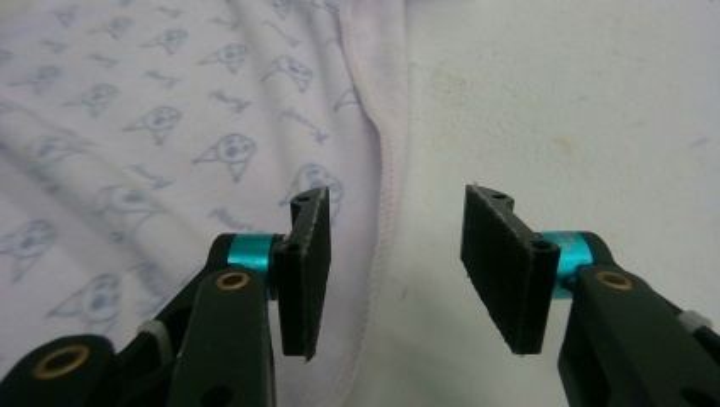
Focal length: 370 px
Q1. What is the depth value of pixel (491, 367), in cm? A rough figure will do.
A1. Approximately 12 cm.

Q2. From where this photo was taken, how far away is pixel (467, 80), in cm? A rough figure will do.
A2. Approximately 19 cm.

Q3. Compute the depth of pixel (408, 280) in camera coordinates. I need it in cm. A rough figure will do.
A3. Approximately 14 cm.

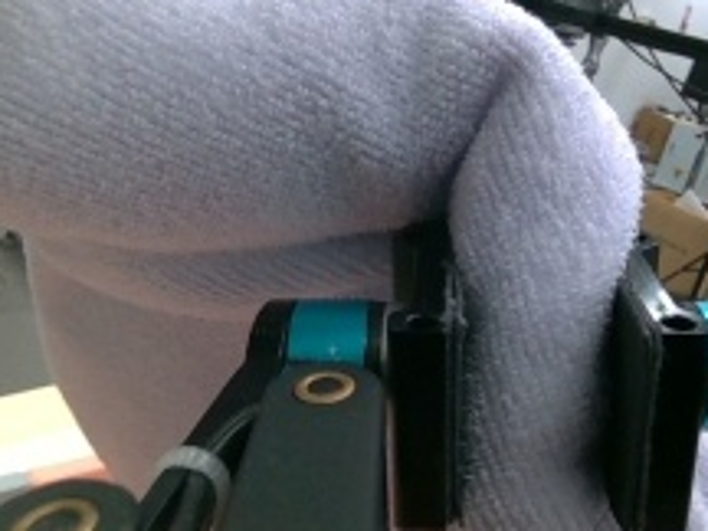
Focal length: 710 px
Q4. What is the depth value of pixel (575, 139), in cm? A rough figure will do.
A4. Approximately 9 cm.

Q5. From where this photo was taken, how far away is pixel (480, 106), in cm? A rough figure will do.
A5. Approximately 9 cm.

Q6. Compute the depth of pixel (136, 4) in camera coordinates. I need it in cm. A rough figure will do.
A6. Approximately 9 cm.

